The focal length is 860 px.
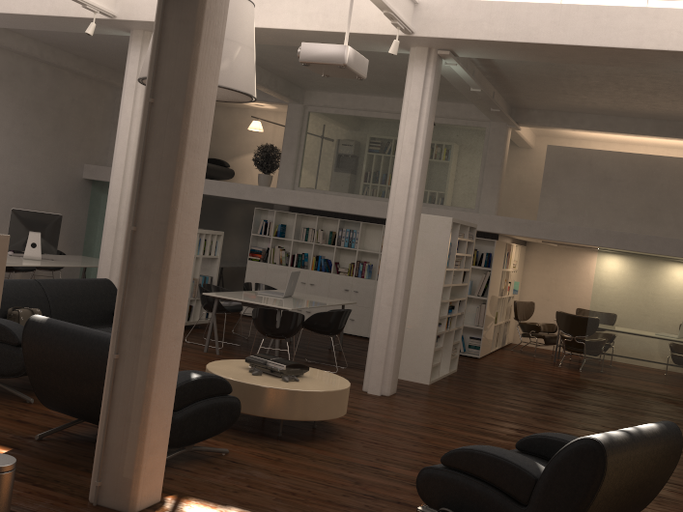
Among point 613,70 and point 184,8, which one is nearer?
point 184,8

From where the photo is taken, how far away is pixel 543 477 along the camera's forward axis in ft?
19.4

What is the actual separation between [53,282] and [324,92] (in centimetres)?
1001

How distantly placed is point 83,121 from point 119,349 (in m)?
15.3

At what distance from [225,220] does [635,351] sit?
492 inches

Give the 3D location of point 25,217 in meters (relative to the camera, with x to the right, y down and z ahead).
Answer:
(-5.72, -0.69, 15.58)

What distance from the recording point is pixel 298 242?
769 inches

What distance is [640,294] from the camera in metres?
16.6

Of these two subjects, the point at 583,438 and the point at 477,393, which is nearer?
the point at 583,438

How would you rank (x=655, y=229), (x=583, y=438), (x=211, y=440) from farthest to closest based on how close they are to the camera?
(x=655, y=229), (x=211, y=440), (x=583, y=438)

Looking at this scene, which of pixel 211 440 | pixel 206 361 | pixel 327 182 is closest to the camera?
pixel 211 440

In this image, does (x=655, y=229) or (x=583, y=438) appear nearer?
(x=583, y=438)

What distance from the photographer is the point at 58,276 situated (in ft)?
67.0

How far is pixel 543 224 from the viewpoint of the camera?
55.4ft

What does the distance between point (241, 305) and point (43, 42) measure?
7686mm

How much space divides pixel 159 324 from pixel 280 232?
43.1ft

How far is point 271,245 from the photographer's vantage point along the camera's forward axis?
19.4 meters

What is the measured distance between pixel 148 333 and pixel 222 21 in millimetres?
2402

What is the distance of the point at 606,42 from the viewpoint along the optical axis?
10588 mm

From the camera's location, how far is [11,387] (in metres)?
9.20

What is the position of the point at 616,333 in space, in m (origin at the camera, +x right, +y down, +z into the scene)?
(5.40, 1.52, 16.78)

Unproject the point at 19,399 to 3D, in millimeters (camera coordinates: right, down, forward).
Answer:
(-3425, 1526, 9195)

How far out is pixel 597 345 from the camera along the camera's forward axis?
1689 centimetres
